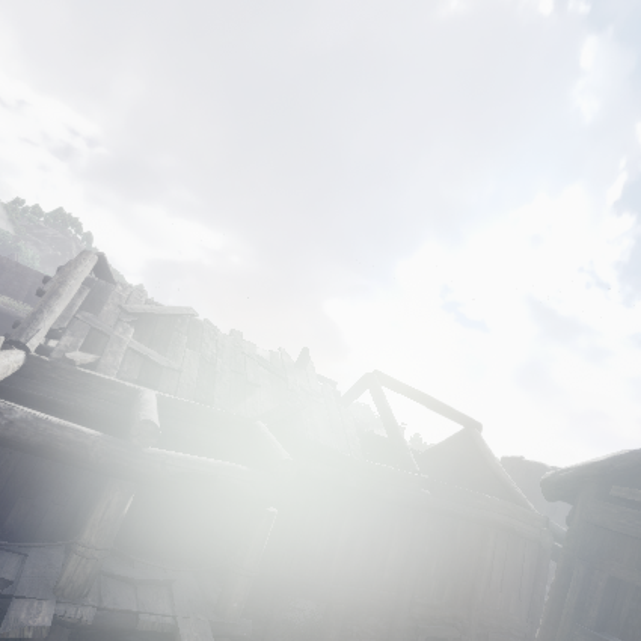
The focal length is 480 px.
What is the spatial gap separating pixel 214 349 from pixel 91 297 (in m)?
3.06

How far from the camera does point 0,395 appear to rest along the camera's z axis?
28.7 feet

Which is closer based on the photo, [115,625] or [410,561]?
[115,625]

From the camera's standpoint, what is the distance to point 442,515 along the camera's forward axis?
11.8 m

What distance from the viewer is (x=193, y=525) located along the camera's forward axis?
948 cm

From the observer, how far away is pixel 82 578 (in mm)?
6750

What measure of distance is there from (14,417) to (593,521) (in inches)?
353

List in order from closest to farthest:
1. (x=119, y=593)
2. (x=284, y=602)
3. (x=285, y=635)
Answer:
(x=119, y=593), (x=284, y=602), (x=285, y=635)

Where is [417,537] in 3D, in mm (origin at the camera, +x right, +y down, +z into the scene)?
(2425, 5478, 11273)

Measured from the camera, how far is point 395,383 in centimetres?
1715

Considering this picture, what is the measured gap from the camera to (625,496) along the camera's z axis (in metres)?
4.97

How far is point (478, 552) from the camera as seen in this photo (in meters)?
12.1

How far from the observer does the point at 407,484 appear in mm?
11572

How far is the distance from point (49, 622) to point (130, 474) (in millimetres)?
2005

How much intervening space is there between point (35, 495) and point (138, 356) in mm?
3494

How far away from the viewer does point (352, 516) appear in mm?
10862

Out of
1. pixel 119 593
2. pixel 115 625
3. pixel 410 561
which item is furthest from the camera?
pixel 410 561

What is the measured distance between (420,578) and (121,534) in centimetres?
700

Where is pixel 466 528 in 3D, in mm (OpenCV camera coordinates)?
(3951, 5649, 12016)

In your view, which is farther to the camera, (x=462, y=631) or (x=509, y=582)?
(x=509, y=582)

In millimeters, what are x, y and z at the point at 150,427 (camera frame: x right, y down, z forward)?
(-2528, 1681, 7489)

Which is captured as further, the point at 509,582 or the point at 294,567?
the point at 509,582

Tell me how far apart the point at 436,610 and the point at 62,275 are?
1226cm
